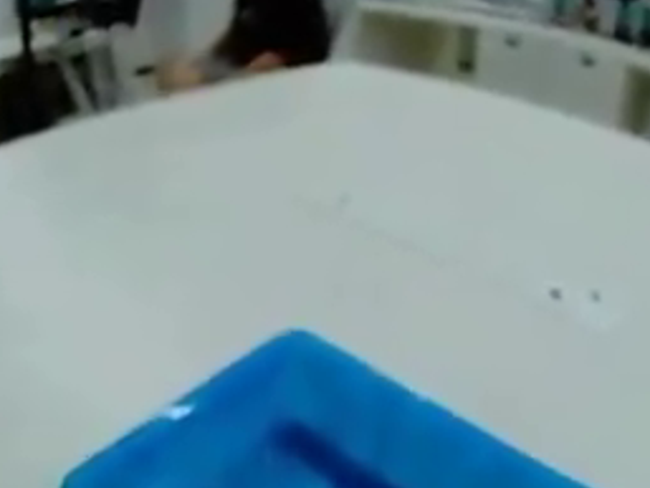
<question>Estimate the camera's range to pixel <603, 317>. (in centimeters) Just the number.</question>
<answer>33.3</answer>
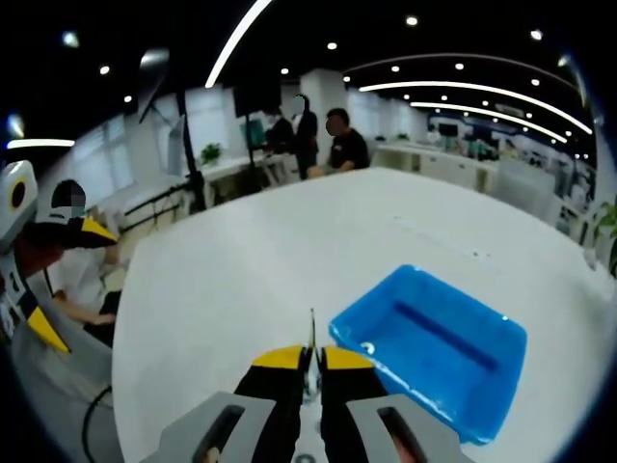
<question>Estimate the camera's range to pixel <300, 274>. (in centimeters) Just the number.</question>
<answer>30.0</answer>
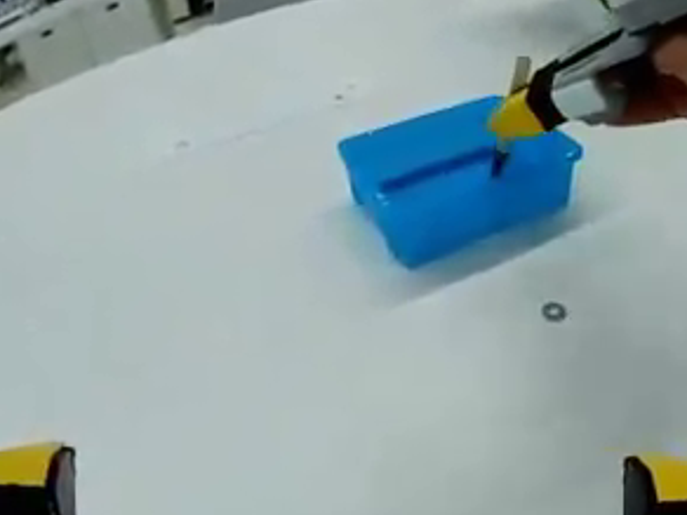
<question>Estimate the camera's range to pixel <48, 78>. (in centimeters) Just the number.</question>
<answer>216.5</answer>
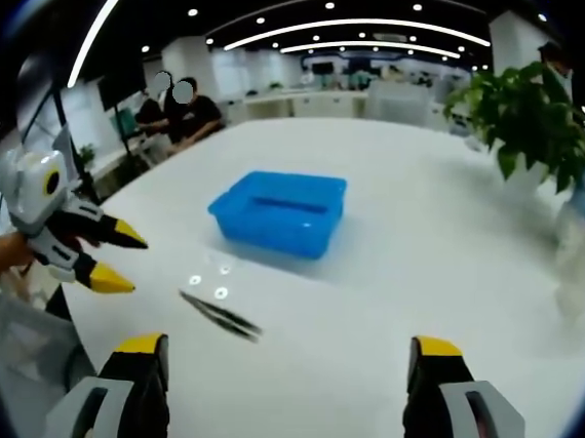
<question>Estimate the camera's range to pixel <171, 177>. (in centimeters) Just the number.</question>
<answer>58.8</answer>
